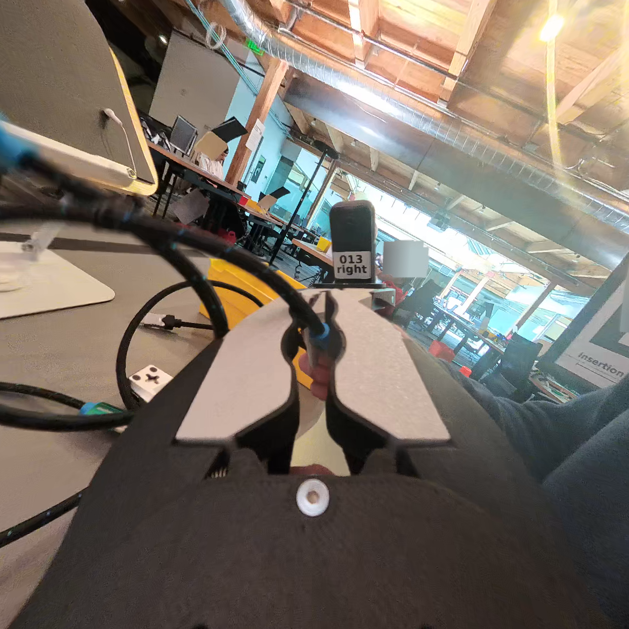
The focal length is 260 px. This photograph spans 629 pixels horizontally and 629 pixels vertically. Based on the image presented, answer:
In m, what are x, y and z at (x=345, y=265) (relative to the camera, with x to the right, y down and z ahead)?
(0.033, -0.053, 0.283)

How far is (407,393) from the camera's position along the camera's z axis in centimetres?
7.3

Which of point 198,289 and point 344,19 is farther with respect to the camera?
point 344,19

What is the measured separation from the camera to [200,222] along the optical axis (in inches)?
148.36

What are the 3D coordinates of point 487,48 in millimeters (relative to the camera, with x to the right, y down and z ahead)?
(1866, -2869, 2844)

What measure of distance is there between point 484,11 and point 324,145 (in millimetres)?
1906

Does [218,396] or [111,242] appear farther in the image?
[111,242]

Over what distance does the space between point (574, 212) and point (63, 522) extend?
5.13 m

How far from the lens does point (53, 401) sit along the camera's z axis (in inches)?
8.90

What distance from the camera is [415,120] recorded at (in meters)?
3.39

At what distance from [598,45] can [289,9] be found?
358.1cm

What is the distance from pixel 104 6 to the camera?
4971mm

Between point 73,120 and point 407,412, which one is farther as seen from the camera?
point 73,120

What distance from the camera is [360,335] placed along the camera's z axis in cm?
9.5

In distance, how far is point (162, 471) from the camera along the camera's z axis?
0.186ft

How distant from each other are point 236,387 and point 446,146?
480.5cm

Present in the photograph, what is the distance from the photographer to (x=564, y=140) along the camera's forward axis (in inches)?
124.57

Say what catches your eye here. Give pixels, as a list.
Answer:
- black braided HDMI cable (192, 242)
